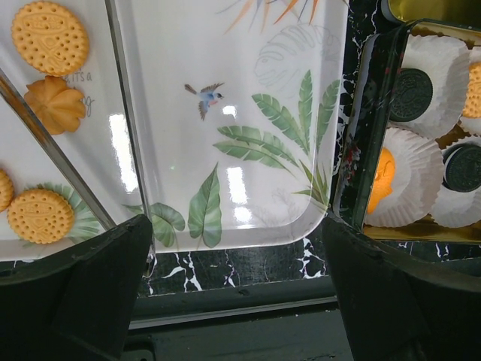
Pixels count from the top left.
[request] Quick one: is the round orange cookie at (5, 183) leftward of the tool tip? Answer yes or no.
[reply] Yes.
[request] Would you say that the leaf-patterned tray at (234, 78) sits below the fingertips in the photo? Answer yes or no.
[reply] No.
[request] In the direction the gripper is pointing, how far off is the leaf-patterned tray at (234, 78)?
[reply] 13.7 cm.
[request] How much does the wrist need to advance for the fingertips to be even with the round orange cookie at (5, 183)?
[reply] 6.3 cm.
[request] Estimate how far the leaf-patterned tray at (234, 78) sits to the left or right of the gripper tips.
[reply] 0.4 cm to the left.
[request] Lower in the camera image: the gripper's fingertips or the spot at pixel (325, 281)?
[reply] The spot at pixel (325, 281).
